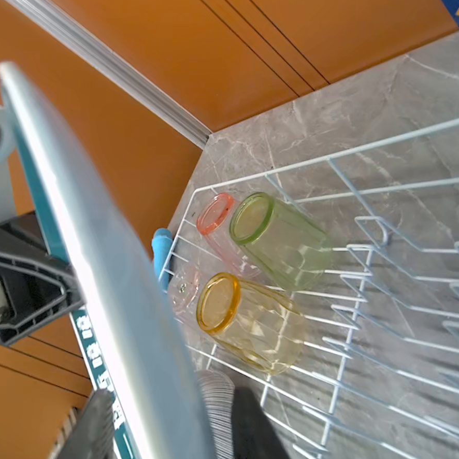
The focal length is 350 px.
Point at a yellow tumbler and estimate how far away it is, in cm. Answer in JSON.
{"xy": [249, 323], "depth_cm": 34.5}
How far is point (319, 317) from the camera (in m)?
0.393
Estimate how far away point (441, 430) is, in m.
0.257
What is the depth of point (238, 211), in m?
0.415
